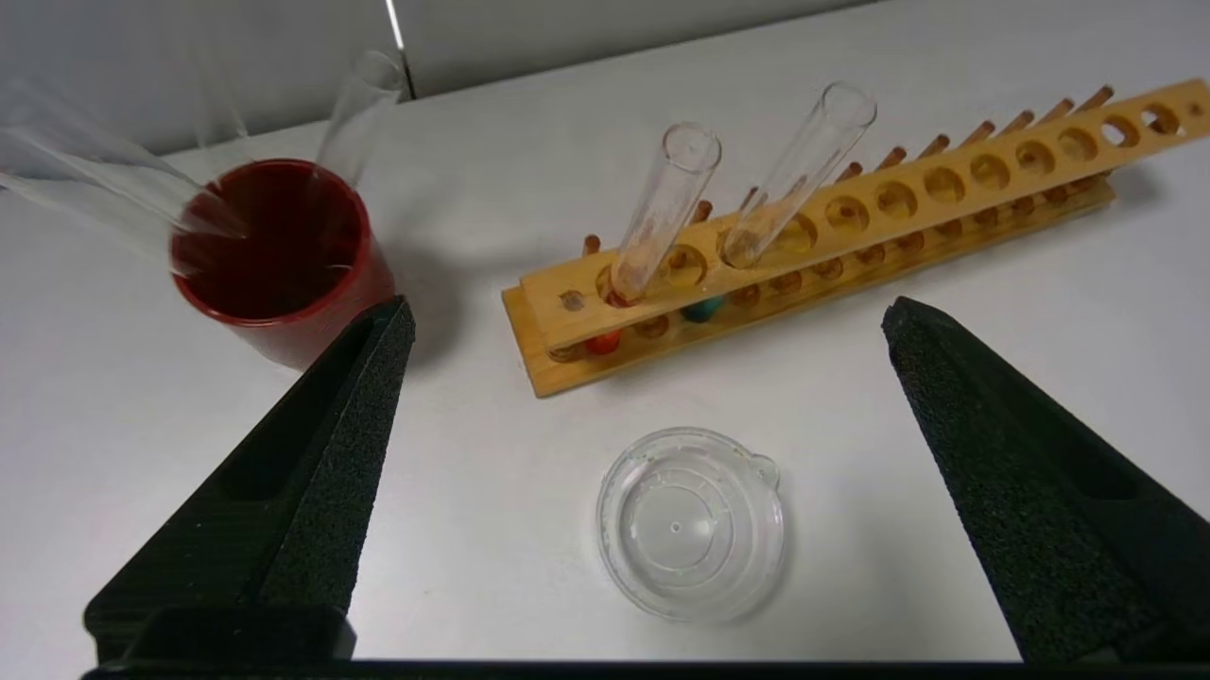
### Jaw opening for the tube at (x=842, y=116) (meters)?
0.017 m

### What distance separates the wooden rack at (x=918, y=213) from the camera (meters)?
0.300 m

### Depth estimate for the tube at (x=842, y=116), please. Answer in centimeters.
18.8 cm

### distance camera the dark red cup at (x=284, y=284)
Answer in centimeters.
31.0 cm

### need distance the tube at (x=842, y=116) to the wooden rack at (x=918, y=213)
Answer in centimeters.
14.0 cm

